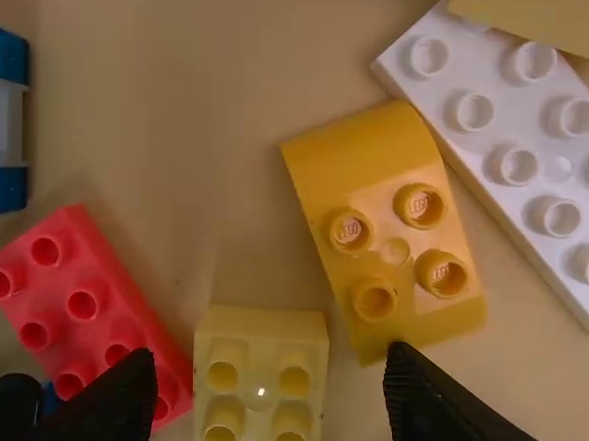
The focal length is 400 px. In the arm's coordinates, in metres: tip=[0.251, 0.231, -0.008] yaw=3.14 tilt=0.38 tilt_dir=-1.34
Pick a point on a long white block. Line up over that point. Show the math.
Long white block: pixel (507, 136)
Spot straight below the gripper: (271, 365)
Offset right in the picture ≈ 0.057 m
Offset up in the picture ≈ 0.054 m
Picture right, in the arm's axes = (cos(yaw), sin(yaw)) = (cos(3.14), sin(3.14)) = (-1.000, 0.002)
Picture up, in the arm's axes = (-sin(yaw), cos(yaw)) = (-0.002, -1.000)
Move = offset right × picture right + offset up × picture up = 0.057 × (-1.000, 0.002) + 0.054 × (-0.002, -1.000) = (-0.057, -0.054) m
New position = tip + move = (0.251, 0.231) + (-0.057, -0.054) = (0.194, 0.177) m
Distance to move = √((-0.057)² + (-0.054)²) = 0.079 m
Lined up to begin with (within 0.02 m)? 0.079 ≥ 0.02, so no
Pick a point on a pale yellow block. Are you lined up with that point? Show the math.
Pale yellow block: pixel (260, 383)
Spot straight below the gripper: (271, 365)
Offset right in the picture ≈ -0.003 m
Offset up in the picture ≈ -0.004 m
Picture right, in the arm's axes = (cos(yaw), sin(yaw)) = (cos(3.14), sin(3.14)) = (-1.000, 0.002)
Picture up, in the arm's axes = (-sin(yaw), cos(yaw)) = (-0.002, -1.000)
Move = offset right × picture right + offset up × picture up = -0.003 × (-1.000, 0.002) + (-0.004) × (-0.002, -1.000) = (0.003, 0.004) m
New position = tip + move = (0.251, 0.231) + (0.003, 0.004) = (0.254, 0.235) m
Distance to move = √(0.003² + 0.004²) = 0.005 m
Lined up (within 0.02 m)? 0.005 < 0.02, so yes
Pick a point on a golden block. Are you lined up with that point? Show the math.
Golden block: pixel (384, 229)
Spot straight below the gripper: (271, 365)
Offset right in the picture ≈ 0.026 m
Offset up in the picture ≈ 0.033 m
Picture right, in the arm's axes = (cos(yaw), sin(yaw)) = (cos(3.14), sin(3.14)) = (-1.000, 0.002)
Picture up, in the arm's axes = (-sin(yaw), cos(yaw)) = (-0.002, -1.000)
Move = offset right × picture right + offset up × picture up = 0.026 × (-1.000, 0.002) + 0.033 × (-0.002, -1.000) = (-0.026, -0.033) m
New position = tip + move = (0.251, 0.231) + (-0.026, -0.033) = (0.225, 0.198) m
Distance to move = √((-0.026)² + (-0.033)²) = 0.042 m
Lined up (within 0.02 m)? 0.042 ≥ 0.02, so no
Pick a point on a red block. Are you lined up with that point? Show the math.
Red block: pixel (86, 301)
Spot straight below the gripper: (271, 365)
Offset right in the picture ≈ -0.050 m
Offset up in the picture ≈ 0.013 m
Picture right, in the arm's axes = (cos(yaw), sin(yaw)) = (cos(3.14), sin(3.14)) = (-1.000, 0.002)
Picture up, in the arm's axes = (-sin(yaw), cos(yaw)) = (-0.002, -1.000)
Move = offset right × picture right + offset up × picture up = -0.050 × (-1.000, 0.002) + 0.013 × (-0.002, -1.000) = (0.050, -0.013) m
New position = tip + move = (0.251, 0.231) + (0.050, -0.013) = (0.301, 0.218) m
Distance to move = √(0.050² + (-0.013)²) = 0.052 m
Lined up (within 0.02 m)? 0.052 ≥ 0.02, so no
